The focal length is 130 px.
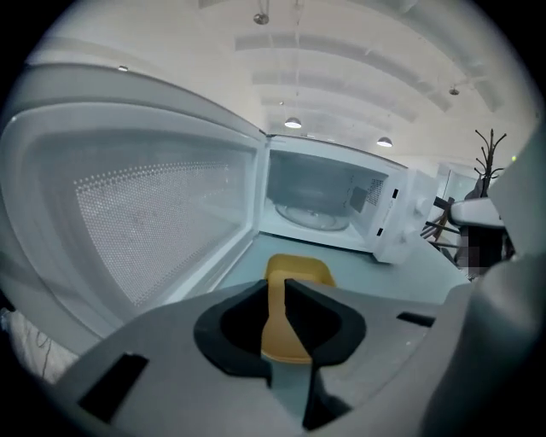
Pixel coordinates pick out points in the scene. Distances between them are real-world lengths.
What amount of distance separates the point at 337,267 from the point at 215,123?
13.55 inches

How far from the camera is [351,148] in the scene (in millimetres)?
227

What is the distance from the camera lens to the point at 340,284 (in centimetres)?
23.3

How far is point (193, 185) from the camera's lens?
0.124m

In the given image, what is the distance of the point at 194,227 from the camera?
140 mm

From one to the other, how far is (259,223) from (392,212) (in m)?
0.342

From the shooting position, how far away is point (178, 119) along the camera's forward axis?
0.237 ft

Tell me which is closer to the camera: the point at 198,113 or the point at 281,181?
the point at 198,113

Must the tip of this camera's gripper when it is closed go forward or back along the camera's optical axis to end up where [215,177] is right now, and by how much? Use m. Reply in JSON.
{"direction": "forward", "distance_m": 0.045}

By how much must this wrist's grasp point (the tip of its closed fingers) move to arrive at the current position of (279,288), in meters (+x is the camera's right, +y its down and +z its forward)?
(0.000, 0.073, 0.102)

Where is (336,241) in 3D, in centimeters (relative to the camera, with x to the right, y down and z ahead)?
(16.3, 6.3, 31.9)

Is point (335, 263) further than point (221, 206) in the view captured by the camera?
Yes

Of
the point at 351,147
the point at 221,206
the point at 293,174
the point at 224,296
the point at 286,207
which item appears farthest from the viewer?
the point at 293,174

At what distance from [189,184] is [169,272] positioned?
9.9 cm

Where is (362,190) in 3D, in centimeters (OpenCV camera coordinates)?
(27.8, -8.5, 36.1)

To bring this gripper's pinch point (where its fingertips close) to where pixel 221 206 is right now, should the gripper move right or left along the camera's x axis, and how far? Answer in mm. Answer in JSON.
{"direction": "left", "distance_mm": 89}

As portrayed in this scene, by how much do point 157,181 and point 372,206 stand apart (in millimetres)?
414

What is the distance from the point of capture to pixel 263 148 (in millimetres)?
246

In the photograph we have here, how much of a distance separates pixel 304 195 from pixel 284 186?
95 millimetres

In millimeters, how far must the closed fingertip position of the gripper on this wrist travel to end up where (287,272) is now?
144

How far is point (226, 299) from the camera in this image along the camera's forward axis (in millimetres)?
71

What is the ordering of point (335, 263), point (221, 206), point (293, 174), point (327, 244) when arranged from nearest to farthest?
point (221, 206) < point (335, 263) < point (327, 244) < point (293, 174)

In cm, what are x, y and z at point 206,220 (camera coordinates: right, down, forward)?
(-9.1, 0.5, 16.1)

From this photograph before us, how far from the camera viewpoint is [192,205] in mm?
130

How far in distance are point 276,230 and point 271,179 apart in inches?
8.48

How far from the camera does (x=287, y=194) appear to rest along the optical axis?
550 millimetres

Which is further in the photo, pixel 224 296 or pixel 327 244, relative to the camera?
pixel 327 244
